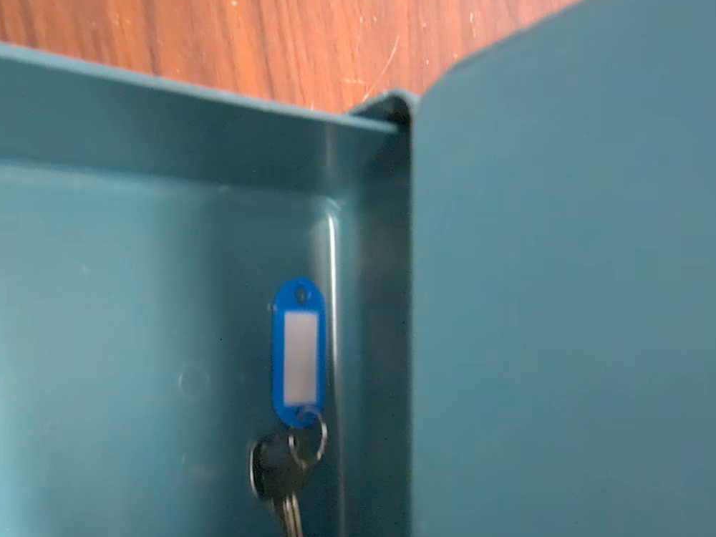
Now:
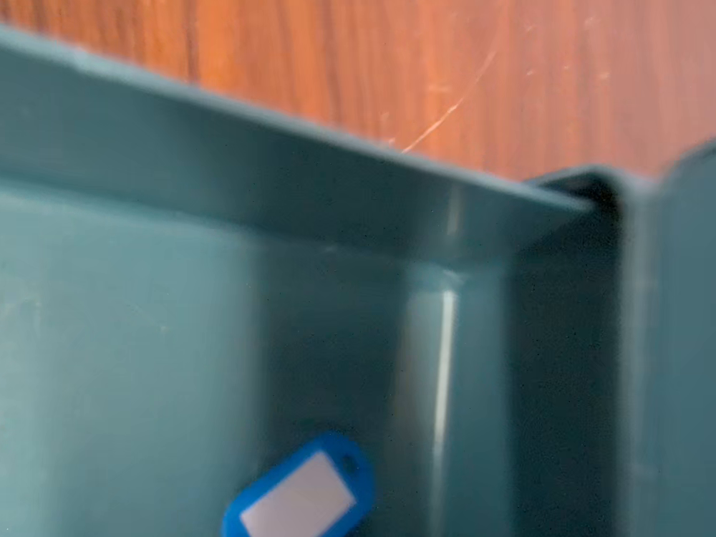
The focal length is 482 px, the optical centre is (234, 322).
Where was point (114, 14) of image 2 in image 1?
[90, 35]
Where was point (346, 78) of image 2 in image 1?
[278, 77]
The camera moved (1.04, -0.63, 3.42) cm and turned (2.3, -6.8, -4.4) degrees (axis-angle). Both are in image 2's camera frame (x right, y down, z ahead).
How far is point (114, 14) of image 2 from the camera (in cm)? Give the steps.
Match in image 1: (90, 35)
Lens distortion: small, but non-square pixels can throw off triangulation
Estimated depth ≈ 12.4 cm
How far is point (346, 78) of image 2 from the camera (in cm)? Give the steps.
Match in image 1: (278, 77)
Lens distortion: small, but non-square pixels can throw off triangulation
Estimated depth ≈ 16.2 cm
